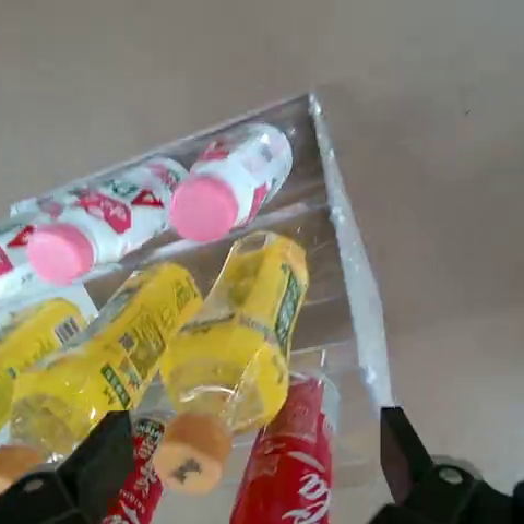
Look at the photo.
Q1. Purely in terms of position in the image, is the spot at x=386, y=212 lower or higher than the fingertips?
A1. In the image, the spot at x=386, y=212 appears higher than the fingertips.

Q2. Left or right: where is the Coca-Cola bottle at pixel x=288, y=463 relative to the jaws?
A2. Right, no doubt.

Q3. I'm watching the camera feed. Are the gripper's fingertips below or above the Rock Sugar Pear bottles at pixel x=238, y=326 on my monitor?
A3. The gripper's fingertips appear below the Rock Sugar Pear bottles at pixel x=238, y=326 in the picture.

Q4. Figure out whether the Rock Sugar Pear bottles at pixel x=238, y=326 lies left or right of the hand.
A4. Left!

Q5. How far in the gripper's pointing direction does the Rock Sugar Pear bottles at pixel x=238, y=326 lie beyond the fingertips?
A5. About 6.2 cm along the axis.

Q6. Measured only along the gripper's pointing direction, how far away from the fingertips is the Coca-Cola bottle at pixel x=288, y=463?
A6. 6.4 cm in the pointing direction.

